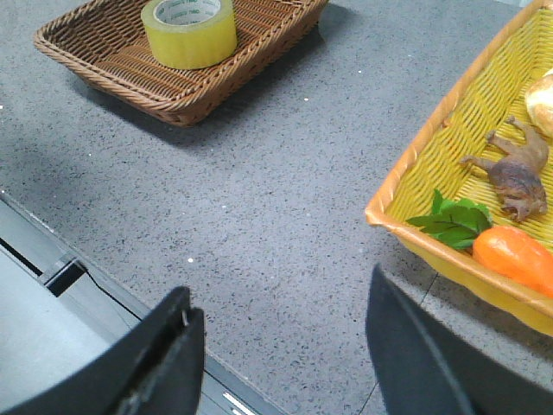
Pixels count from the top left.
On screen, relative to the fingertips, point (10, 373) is lower.
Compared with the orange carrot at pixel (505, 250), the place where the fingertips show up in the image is lower.
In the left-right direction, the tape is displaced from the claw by 100 millimetres left.
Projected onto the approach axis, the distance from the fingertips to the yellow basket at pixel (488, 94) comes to 341 millimetres.
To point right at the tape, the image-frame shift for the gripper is up.
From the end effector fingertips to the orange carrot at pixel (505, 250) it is 245 millimetres.
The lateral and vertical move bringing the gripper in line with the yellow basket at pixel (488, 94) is 209 millimetres right and 17 millimetres up.
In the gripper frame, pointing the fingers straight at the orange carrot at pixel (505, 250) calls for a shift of 159 millimetres right and 70 millimetres down.
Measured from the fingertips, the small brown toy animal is 315 millimetres away.
